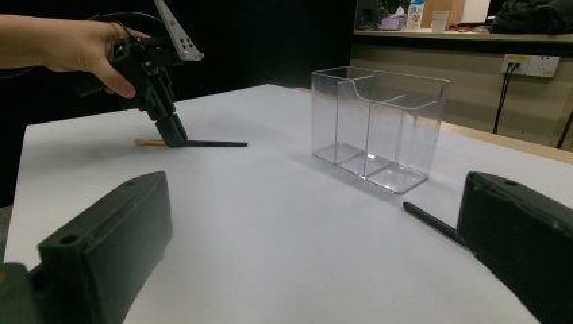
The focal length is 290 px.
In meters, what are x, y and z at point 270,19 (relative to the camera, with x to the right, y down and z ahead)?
(-0.064, -0.614, 1.267)

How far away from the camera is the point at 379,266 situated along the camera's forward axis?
0.20 m

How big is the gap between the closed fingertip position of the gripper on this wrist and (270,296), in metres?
0.10

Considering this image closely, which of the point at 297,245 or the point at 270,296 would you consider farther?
the point at 297,245

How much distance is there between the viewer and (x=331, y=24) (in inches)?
54.52

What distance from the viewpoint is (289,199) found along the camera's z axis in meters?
0.28

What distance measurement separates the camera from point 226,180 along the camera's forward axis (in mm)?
315

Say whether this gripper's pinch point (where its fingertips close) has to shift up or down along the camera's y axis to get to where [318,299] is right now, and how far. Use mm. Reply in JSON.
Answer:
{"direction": "down", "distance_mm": 77}

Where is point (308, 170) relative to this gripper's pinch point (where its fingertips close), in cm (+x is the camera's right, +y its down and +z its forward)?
(1.7, 0.4, 21.6)

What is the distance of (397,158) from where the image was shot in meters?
0.26

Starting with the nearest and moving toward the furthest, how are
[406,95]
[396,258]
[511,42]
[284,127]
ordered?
[396,258], [406,95], [284,127], [511,42]

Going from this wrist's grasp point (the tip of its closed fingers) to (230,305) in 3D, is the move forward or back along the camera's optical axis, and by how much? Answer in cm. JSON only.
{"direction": "forward", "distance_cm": 6.4}

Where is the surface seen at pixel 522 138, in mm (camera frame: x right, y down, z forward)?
(1014, -99, 1249)

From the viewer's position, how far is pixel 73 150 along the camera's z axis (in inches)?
15.52

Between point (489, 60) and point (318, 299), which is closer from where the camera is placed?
point (318, 299)

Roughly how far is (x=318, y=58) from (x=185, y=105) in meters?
0.98

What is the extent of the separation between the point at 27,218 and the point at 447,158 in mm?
432

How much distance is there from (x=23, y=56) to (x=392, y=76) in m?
0.40

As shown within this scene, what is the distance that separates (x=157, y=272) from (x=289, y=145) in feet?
0.78

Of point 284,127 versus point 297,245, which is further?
point 284,127

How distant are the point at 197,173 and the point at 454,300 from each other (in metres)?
0.26

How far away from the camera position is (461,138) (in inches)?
15.68

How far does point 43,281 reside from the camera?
0.05 m

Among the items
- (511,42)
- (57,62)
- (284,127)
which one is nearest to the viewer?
(57,62)

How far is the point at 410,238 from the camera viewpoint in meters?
0.22

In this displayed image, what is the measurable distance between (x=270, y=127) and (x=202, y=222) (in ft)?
0.79

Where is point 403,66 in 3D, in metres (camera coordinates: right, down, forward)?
(0.623, -0.502, 1.551)
